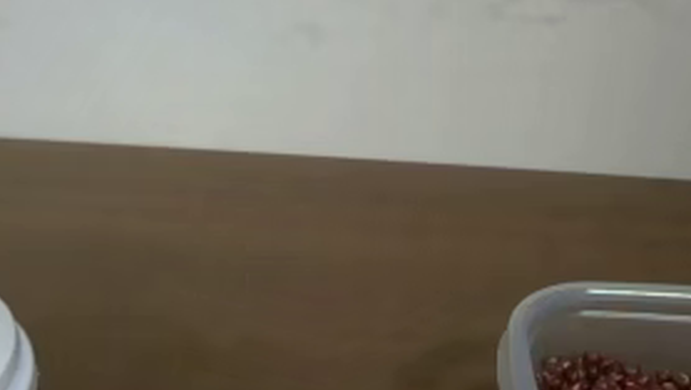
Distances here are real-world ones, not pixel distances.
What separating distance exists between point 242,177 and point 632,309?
336 millimetres

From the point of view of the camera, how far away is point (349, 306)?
0.446 meters

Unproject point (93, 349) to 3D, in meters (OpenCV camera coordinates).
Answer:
(-0.129, 0.079, 0.404)

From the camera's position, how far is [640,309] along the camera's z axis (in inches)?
12.91

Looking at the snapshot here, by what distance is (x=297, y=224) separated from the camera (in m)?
0.534

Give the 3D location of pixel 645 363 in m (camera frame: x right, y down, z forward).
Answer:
(0.124, 0.070, 0.333)

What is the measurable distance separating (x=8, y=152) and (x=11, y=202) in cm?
9.5

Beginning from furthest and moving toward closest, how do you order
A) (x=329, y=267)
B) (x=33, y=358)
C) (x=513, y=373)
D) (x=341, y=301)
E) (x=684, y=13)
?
1. (x=684, y=13)
2. (x=329, y=267)
3. (x=341, y=301)
4. (x=33, y=358)
5. (x=513, y=373)

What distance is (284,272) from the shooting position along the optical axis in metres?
0.478

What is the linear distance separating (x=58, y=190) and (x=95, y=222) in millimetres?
61

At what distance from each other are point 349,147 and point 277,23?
10.8 cm

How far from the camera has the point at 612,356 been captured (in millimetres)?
332

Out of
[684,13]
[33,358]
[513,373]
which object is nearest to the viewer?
[513,373]

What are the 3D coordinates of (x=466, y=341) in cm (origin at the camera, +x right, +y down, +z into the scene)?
(6.3, 7.7, 42.0)

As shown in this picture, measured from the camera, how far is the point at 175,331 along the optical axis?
42.1 cm

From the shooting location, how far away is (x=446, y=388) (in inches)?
15.18

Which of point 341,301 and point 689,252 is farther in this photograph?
point 689,252

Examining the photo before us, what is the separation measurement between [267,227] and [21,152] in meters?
0.232

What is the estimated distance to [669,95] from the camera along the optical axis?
593mm

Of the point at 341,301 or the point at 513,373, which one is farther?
the point at 341,301

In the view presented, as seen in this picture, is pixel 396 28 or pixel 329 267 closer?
pixel 329 267

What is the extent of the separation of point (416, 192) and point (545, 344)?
272 mm

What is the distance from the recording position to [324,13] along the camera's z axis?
1.935 feet
